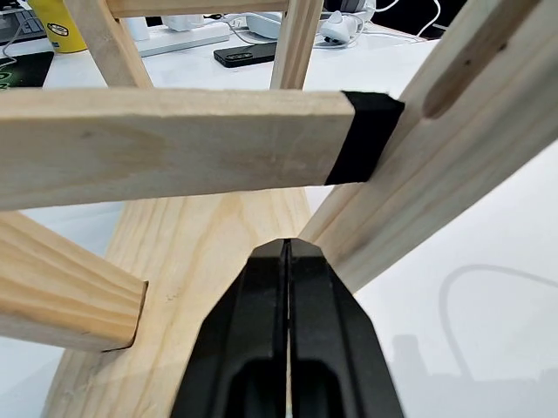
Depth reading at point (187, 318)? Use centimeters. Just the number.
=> 14.9
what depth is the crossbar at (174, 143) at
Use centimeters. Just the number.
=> 5.8
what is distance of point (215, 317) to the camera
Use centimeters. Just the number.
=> 6.6
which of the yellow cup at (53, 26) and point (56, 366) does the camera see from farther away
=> yellow cup at (53, 26)
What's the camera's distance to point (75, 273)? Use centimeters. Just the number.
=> 11.5
